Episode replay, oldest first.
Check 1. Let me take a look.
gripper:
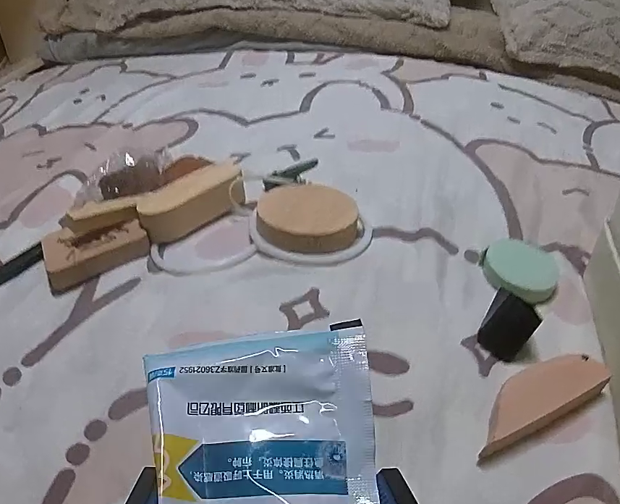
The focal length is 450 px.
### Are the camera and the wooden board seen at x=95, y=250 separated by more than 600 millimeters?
No

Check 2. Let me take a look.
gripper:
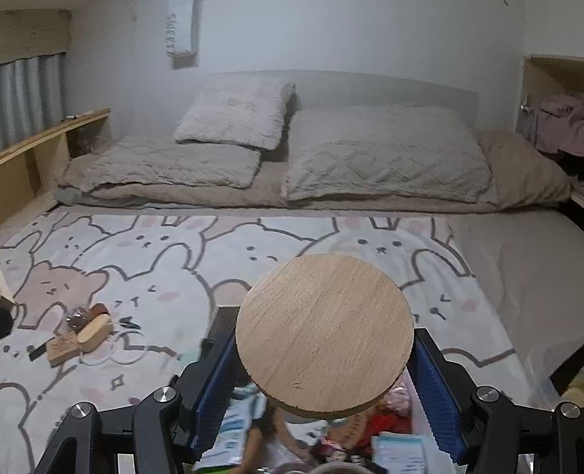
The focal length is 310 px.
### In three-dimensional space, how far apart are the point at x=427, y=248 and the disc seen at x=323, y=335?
About 668 millimeters

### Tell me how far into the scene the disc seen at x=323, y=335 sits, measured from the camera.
About 102 millimeters

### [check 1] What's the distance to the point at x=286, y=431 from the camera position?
About 108 millimeters

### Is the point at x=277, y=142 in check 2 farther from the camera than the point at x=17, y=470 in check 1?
Yes

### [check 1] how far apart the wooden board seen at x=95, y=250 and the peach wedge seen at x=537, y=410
About 276 millimeters

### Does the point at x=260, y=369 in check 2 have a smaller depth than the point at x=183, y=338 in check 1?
Yes

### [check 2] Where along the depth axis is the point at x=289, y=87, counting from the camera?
About 1110 millimeters

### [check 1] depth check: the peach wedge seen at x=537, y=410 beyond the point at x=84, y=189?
No

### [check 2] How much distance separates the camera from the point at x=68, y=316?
About 481 millimeters

